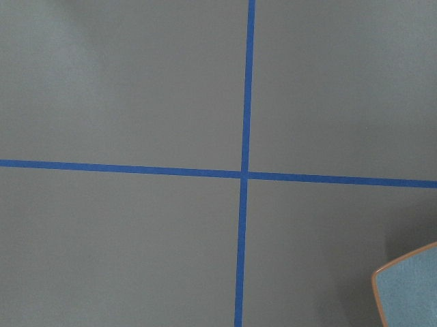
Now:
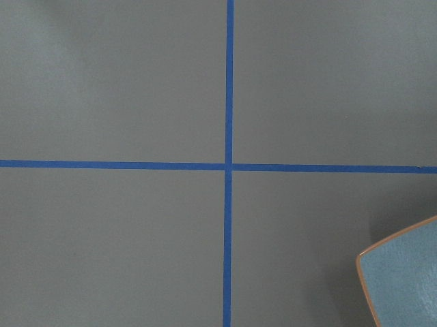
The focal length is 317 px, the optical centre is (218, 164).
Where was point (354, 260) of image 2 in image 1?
[368, 276]
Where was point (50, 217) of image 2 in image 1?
[65, 219]
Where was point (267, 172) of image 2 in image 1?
[283, 182]
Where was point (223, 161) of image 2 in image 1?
[239, 169]
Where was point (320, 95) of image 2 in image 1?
[340, 105]
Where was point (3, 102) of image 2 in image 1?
[21, 102]
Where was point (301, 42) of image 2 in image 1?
[323, 49]
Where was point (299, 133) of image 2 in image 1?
[317, 143]
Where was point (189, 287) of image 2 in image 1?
[201, 293]
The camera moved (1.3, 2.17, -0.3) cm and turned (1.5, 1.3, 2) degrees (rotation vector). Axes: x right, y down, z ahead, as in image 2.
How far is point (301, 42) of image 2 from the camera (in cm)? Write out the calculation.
Same point in image 1: (323, 49)
Lens distortion: small
Corrected for the turn = (323, 49) rotated by (-1.5, -1.3, -2) degrees = (310, 56)
Shift in y = 56 - 42 = 14 px
Pixels from centre = 56 - 164 = -108 px
Depth = (focal length × move down - pixels from centre × move ahead) / shift = (317 × 2.17 - (-108) × (-0.3)) / 14 = (687.89 - 32.4) / 14 = 655.49 / 14 = 46.8 cm
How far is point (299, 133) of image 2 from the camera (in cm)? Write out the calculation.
Same point in image 1: (317, 143)
Lens distortion: small
Corrected for the turn = (317, 143) rotated by (-1.5, -1.3, -2) degrees = (308, 148)
Shift in y = 148 - 133 = 15 px
Pixels from centre = 148 - 164 = -16 px
Depth = (focal length × move down - pixels from centre × move ahead) / shift = (317 × 2.17 - (-16) × (-0.3)) / 15 = (687.89 - 4.8) / 15 = 683.09 / 15 = 45.5 cm
